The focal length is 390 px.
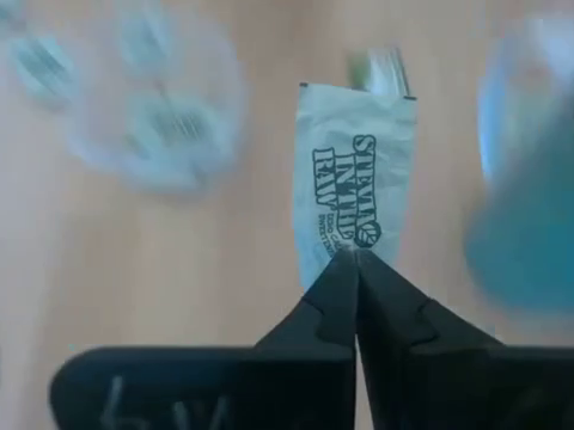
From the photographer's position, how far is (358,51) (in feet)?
0.902

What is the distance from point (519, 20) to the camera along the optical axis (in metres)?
0.283

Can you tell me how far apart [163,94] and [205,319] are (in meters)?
0.152

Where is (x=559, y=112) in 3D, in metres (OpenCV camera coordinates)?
(0.101, -0.038, 0.136)

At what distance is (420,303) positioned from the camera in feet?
0.242

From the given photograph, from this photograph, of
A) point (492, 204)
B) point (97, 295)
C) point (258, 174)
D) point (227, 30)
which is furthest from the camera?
point (227, 30)

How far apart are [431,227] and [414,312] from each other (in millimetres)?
166

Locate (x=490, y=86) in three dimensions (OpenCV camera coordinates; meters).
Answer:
(0.099, -0.062, 0.180)

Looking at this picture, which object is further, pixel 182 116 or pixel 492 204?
pixel 182 116

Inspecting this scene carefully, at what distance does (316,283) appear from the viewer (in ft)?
0.277

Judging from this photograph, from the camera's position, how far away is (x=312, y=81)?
266mm

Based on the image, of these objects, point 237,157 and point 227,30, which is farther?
point 227,30

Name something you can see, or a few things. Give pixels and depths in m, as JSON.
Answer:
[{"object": "pale sachet", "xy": [352, 167], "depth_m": 0.108}]

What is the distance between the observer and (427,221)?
225mm

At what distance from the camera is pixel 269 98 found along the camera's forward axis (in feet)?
0.855

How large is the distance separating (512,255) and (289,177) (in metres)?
0.129

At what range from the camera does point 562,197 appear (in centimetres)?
12.3

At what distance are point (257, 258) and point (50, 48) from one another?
0.699 feet
